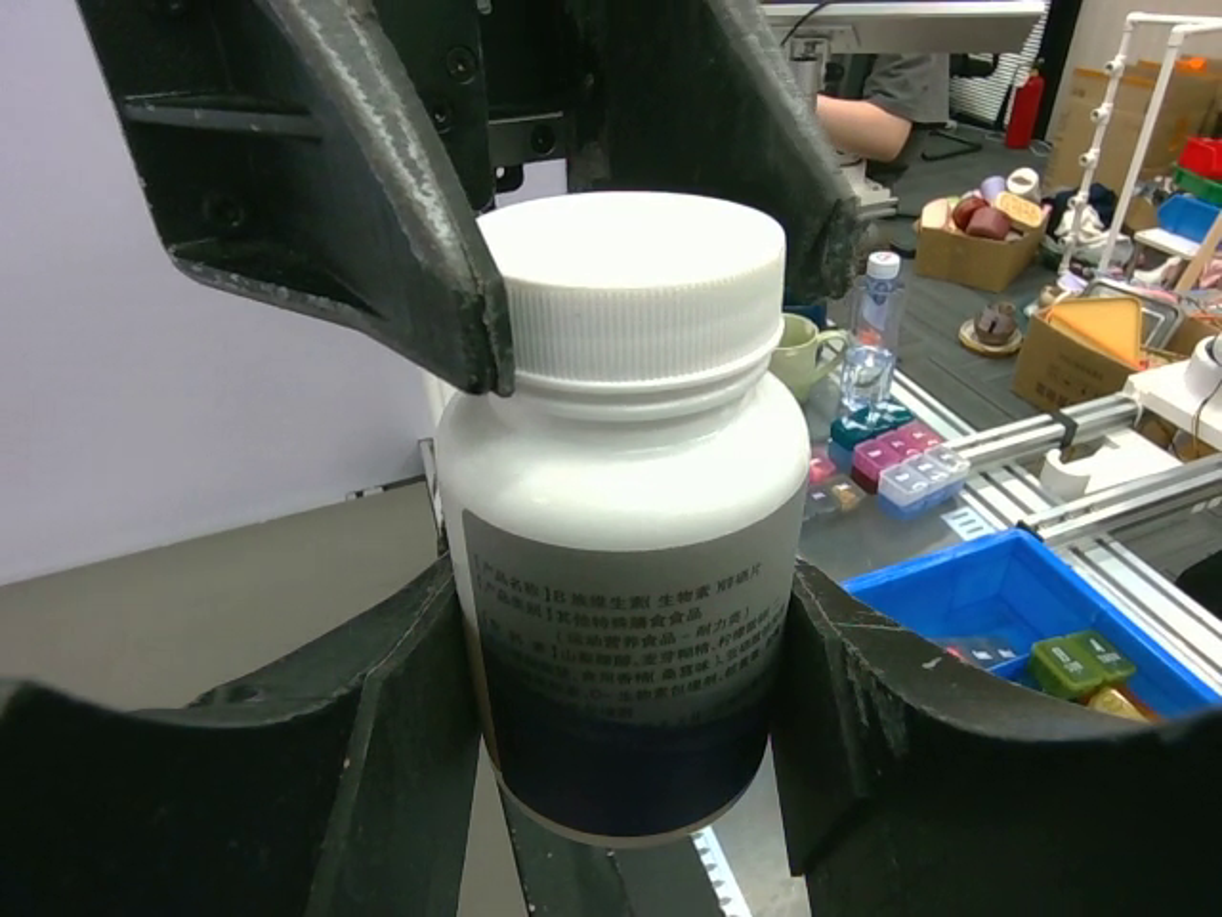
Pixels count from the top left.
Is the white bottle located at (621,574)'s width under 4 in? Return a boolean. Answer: True
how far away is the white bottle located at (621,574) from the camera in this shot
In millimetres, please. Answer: It's about 85 mm away.
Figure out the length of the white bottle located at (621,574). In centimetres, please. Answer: About 9.4 cm.
